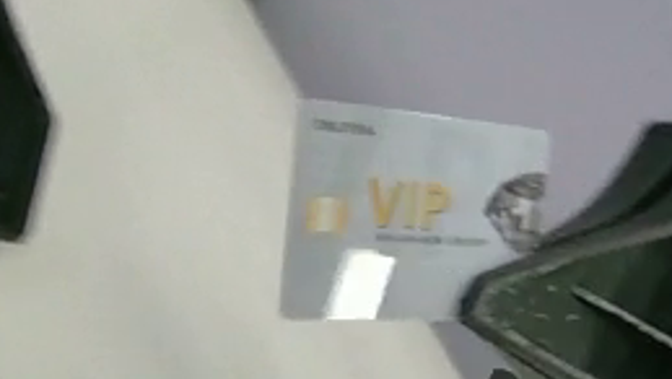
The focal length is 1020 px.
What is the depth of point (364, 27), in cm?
94.7
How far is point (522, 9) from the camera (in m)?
0.854
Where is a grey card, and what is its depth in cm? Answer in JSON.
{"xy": [411, 203], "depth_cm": 26.1}
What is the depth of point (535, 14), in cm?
84.7
